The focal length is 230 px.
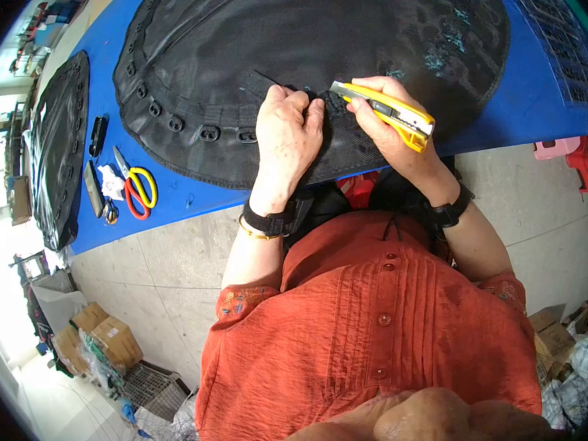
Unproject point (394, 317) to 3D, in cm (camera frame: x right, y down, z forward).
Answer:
(10.0, 9.8, 19.5)

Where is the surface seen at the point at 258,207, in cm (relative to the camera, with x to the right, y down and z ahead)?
(-4.5, -1.6, 27.9)

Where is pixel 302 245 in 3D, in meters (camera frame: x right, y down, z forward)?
(0.016, 0.049, 0.435)

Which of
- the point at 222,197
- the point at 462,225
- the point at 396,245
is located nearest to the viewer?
the point at 462,225

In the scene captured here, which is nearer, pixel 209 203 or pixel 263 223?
pixel 263 223

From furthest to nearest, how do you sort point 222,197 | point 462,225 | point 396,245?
point 222,197 > point 396,245 > point 462,225

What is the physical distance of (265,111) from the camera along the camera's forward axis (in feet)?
0.84

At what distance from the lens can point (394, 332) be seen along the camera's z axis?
0.19m

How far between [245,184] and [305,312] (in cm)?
21.1

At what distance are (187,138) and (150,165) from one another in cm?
10.9

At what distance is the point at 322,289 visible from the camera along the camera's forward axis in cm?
22.7

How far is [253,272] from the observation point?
1.048 feet

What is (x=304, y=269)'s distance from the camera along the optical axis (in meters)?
0.38

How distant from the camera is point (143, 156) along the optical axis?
1.225 ft

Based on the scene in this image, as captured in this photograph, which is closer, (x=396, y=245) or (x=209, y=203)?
(x=396, y=245)

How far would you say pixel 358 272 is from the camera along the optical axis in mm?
236

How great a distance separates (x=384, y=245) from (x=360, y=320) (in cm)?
15.2

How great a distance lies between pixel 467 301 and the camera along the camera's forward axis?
16.3 centimetres

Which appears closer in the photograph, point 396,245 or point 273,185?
point 273,185

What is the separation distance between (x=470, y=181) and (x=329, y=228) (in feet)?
3.04

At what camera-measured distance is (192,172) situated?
0.36 m

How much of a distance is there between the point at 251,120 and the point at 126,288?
245.5cm

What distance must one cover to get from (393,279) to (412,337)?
2.59 inches
